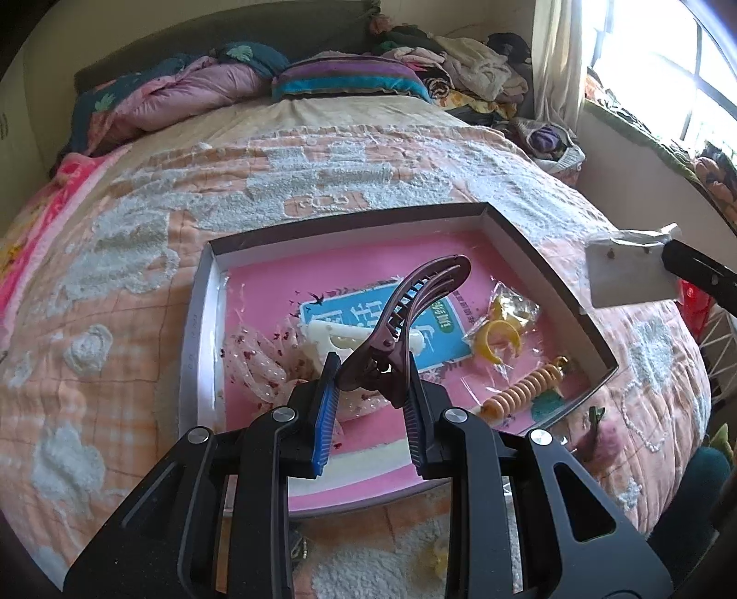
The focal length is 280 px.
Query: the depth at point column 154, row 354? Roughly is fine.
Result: Its depth is about 19cm.
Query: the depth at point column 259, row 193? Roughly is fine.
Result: Its depth is about 34cm.
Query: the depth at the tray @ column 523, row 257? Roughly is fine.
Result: Its depth is about 25cm.
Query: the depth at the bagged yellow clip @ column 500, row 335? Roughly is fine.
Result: Its depth is about 20cm.
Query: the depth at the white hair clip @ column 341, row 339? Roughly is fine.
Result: Its depth is about 17cm.
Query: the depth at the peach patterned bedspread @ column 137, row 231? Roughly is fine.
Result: Its depth is about 29cm.
